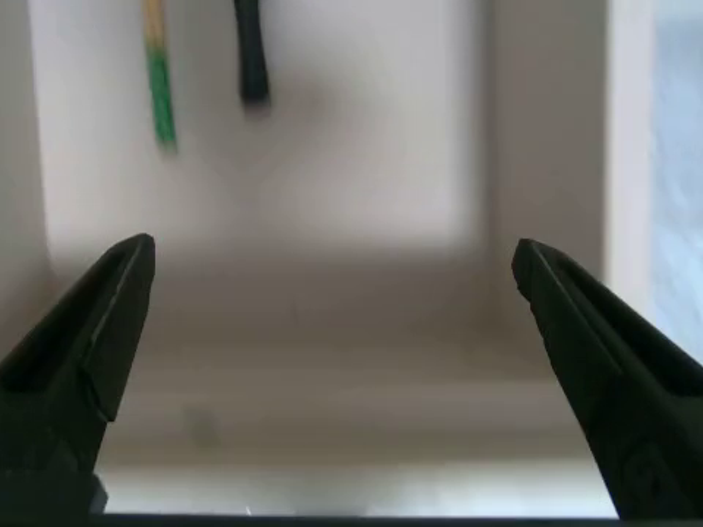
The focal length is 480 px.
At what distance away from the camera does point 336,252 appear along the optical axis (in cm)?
35.5

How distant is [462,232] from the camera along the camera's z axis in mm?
362

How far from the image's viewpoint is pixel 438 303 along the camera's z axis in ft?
1.208

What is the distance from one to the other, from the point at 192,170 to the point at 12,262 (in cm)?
13.5

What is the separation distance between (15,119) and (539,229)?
1.128 feet

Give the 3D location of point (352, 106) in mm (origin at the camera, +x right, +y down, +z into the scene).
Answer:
(-1, -113, 346)

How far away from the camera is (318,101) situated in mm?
343

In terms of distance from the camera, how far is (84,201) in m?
0.331

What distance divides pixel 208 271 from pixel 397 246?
0.461ft

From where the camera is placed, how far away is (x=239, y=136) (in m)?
0.339

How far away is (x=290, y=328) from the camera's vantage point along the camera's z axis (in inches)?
14.09

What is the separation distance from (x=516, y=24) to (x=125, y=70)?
264mm

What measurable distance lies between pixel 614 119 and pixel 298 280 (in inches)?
8.51

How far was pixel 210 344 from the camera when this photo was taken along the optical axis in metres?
0.350

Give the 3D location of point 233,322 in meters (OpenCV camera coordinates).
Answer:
(-0.089, 0.044, 0.351)

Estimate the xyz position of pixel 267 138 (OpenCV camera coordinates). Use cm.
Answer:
(-6.1, -9.0, 34.1)

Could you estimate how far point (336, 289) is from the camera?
0.358 m

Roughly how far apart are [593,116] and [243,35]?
226mm
